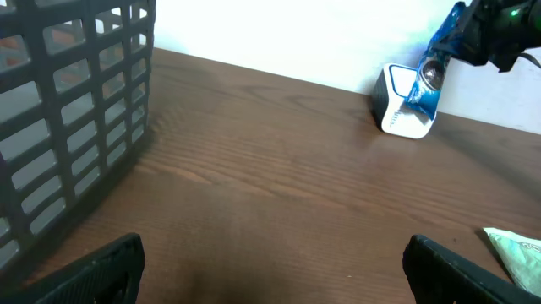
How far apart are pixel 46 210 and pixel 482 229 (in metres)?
0.450

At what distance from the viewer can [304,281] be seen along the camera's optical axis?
9.53 inches

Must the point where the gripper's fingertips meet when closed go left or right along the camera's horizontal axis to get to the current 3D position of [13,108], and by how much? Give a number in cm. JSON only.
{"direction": "left", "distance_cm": 12.9}

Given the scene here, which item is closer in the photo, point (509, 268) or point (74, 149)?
point (74, 149)

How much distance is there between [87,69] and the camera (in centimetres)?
17.8

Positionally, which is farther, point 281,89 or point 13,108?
point 281,89

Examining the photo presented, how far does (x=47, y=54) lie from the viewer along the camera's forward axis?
0.449 feet

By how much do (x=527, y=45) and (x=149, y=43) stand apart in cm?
39.7

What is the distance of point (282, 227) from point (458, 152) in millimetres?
390

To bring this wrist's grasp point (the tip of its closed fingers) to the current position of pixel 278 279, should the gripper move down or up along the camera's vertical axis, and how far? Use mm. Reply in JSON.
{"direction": "down", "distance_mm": 78}

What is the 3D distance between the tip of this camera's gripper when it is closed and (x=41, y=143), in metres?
0.147

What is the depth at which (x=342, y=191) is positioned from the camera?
34.5 centimetres

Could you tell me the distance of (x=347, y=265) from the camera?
0.867ft

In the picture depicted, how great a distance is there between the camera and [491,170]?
46.2 centimetres

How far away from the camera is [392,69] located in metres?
0.499

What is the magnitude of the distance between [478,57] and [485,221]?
22.2 centimetres

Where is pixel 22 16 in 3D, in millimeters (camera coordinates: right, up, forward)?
(-110, 60, 120)

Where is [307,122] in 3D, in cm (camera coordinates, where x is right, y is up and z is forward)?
(5.8, 5.1, 46.0)

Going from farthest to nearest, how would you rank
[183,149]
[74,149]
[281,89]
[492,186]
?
[281,89], [492,186], [183,149], [74,149]

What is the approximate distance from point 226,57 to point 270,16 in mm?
124

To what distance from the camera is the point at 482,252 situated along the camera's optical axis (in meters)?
0.313

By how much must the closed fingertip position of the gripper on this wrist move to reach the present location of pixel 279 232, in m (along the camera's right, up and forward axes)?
(0.008, -0.047, 0.182)

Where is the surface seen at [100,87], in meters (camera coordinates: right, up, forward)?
(-0.118, 0.045, 0.186)

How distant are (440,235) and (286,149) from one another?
0.215 meters

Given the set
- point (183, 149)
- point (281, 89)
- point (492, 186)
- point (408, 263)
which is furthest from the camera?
point (281, 89)

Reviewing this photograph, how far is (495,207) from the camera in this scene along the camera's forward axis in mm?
384

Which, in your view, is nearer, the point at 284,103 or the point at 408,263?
the point at 408,263
